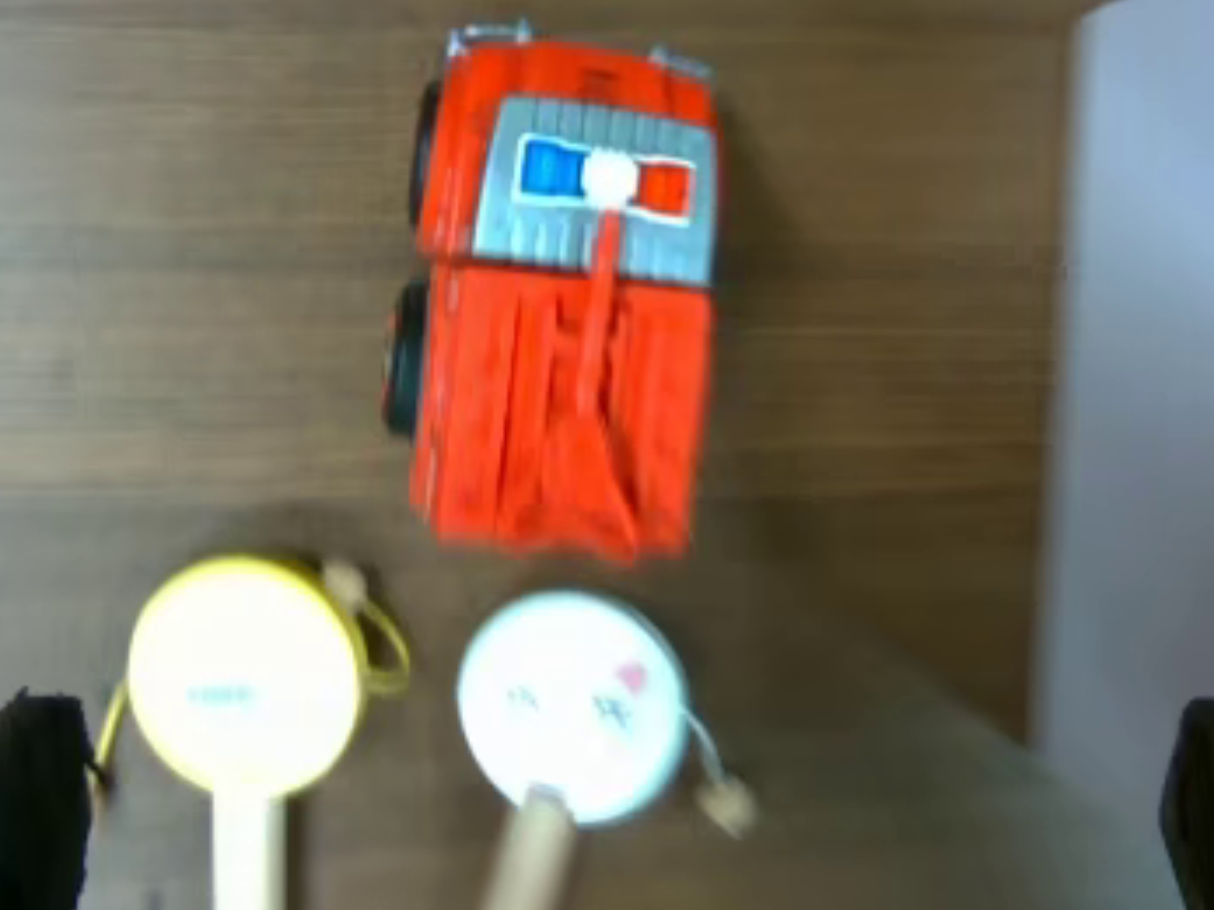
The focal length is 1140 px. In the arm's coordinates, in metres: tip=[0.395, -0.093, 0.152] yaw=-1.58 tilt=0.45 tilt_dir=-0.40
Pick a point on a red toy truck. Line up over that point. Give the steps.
Red toy truck: pixel (551, 330)
Spot straight below the gripper: (522, 524)
Gap right in the picture ≈ 0.005 m
Gap up in the picture ≈ 0.033 m
Picture right, in the arm's axes = (cos(yaw), sin(yaw)) = (cos(-1.58), sin(-1.58)) = (-0.009, -1.000)
Picture up, in the arm's axes = (-sin(yaw), cos(yaw)) = (1.000, -0.009)
Move = gap right × picture right + gap up × picture up = 0.005 × (-0.009, -1.000) + 0.033 × (1.000, -0.009) = (0.033, -0.005) m
New position = tip + move = (0.395, -0.093) + (0.033, -0.005) = (0.428, -0.098) m
Length of the move = √(0.033² + (-0.005)²) = 0.033 m
Lined up before the move (within 0.02 m)? 0.033 ≥ 0.02, so no
